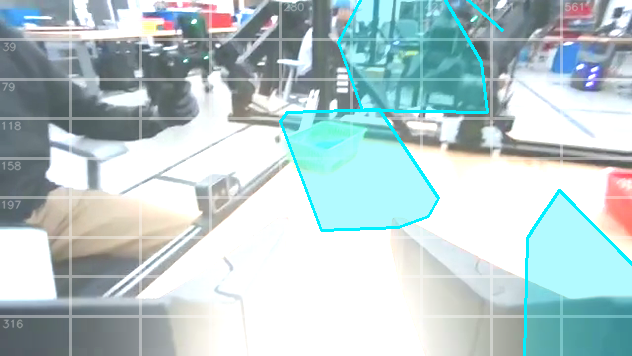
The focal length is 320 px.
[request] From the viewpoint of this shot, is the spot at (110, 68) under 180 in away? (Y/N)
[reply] Y
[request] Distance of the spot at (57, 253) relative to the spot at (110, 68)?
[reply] Around 138.1 in
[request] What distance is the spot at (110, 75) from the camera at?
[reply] Around 140.1 in
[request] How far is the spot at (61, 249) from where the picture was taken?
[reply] Around 30.0 in
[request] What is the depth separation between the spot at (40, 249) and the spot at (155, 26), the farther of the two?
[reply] Around 134.7 in
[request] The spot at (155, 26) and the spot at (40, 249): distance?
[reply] Around 164.0 in
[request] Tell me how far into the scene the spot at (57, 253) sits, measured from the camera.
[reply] Around 29.9 in
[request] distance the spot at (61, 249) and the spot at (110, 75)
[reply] Around 138.1 in
